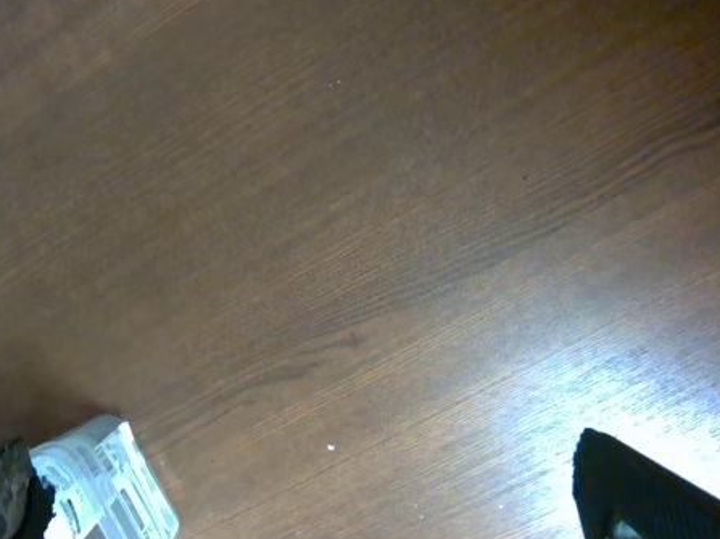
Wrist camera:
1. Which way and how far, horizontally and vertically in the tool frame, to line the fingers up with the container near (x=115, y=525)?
Shift 10 cm left and 20 cm down.
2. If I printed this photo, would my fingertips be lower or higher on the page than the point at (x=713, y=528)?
In the photo, the fingertips appear higher than the point at (x=713, y=528).
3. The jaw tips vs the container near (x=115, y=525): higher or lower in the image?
The jaw tips are higher in the image.
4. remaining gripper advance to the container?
I'd say 15 cm.
